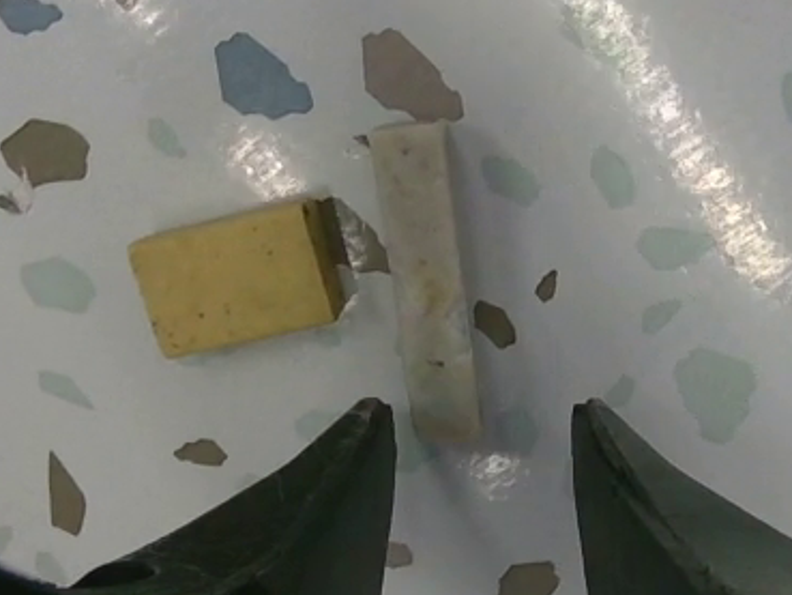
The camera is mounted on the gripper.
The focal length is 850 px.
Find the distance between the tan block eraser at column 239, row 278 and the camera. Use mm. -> 146 millimetres
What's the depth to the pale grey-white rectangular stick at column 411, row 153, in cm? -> 13.3 centimetres
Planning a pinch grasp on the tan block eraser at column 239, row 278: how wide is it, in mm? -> 22 millimetres
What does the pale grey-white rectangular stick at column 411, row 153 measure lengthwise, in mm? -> 54 millimetres
